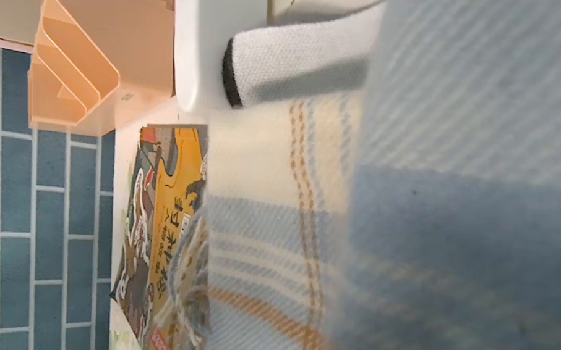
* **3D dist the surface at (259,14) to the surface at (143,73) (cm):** 15.2
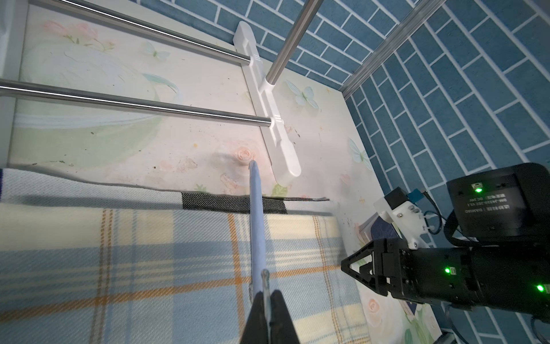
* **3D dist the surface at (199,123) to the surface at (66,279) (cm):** 24.9
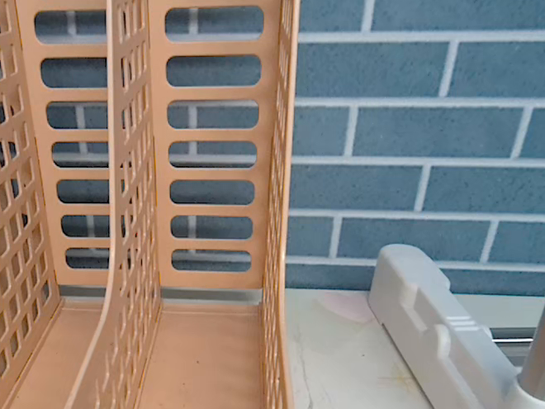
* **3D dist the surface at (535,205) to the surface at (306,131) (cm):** 19.3
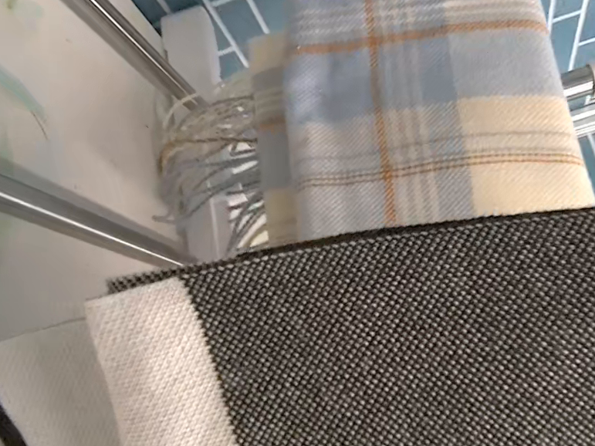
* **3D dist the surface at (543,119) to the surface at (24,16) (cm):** 34.2
